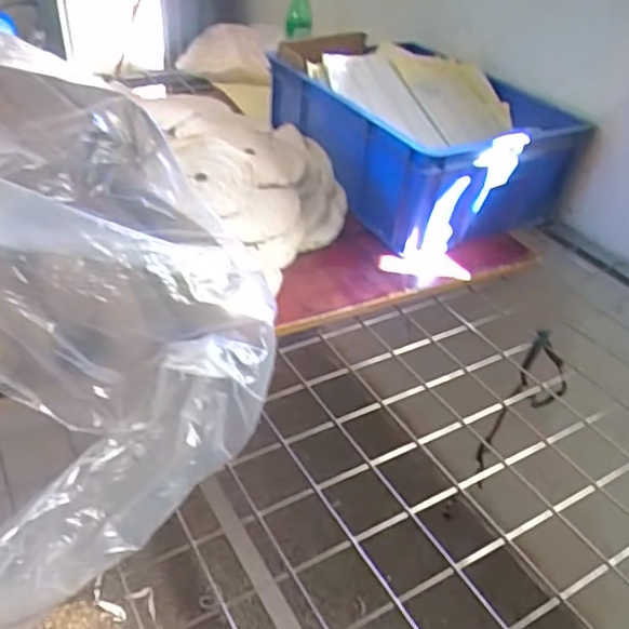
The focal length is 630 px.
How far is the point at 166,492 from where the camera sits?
0.558 meters

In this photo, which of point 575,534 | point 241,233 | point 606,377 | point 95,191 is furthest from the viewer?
point 241,233

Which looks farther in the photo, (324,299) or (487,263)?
(487,263)

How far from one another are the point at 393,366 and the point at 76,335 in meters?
0.380

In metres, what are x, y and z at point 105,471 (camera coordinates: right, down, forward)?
(-0.190, 0.143, 0.570)

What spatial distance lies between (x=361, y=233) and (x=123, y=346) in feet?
1.528

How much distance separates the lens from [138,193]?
707 millimetres

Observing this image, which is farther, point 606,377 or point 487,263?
point 487,263

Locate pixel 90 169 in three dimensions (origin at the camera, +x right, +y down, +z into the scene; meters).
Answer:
(-0.243, -0.157, 0.679)

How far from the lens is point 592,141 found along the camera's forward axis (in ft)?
2.935

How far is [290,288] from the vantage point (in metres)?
0.831

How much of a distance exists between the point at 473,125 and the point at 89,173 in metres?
0.626

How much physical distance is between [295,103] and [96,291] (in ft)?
1.999

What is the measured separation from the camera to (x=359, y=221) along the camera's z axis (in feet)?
3.178

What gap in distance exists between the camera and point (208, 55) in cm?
140.7

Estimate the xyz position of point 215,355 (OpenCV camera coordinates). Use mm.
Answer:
(-92, 38, 584)

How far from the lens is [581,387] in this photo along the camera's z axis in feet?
2.487

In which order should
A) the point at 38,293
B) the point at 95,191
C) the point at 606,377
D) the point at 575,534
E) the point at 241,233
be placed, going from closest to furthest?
the point at 38,293 → the point at 575,534 → the point at 95,191 → the point at 606,377 → the point at 241,233

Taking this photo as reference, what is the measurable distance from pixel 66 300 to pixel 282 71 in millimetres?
627

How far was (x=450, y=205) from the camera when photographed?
88.7 cm

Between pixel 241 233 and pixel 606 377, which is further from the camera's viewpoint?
pixel 241 233

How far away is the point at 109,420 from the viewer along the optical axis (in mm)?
591

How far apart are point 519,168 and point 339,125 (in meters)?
0.275
